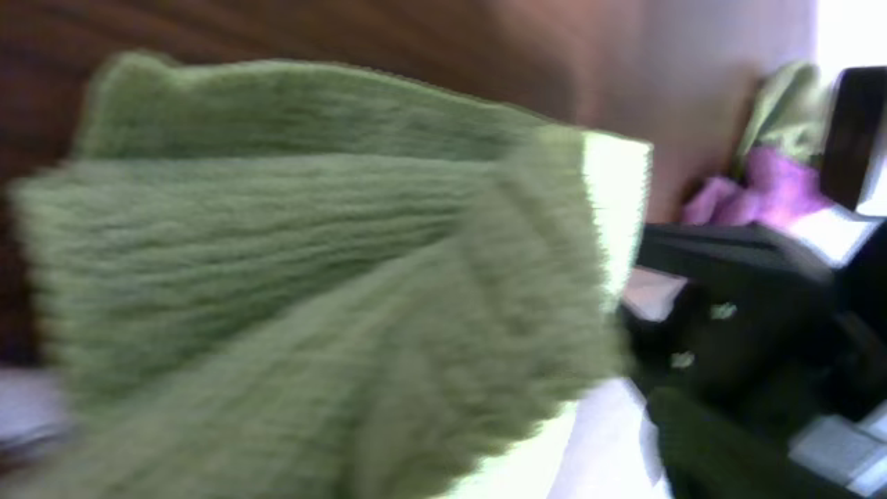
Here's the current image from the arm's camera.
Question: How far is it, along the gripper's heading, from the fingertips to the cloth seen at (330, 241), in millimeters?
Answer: 5 millimeters

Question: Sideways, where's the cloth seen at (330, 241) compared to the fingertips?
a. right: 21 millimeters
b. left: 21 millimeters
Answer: b

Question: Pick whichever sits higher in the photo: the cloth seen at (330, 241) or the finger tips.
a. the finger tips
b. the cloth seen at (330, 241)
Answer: b

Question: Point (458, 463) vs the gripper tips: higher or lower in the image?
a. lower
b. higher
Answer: a

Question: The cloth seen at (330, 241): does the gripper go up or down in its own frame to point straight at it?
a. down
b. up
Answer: b

